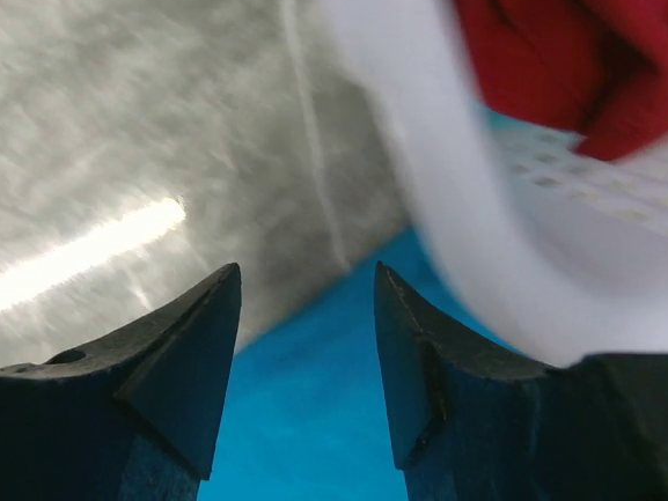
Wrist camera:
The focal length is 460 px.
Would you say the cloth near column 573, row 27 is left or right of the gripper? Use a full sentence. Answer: Relative to the gripper, the cloth near column 573, row 27 is on the right.
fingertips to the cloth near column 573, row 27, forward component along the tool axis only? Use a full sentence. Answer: Ignoring sideways offset, the cloth near column 573, row 27 is ahead of the fingertips along the approach axis by 33 millimetres.
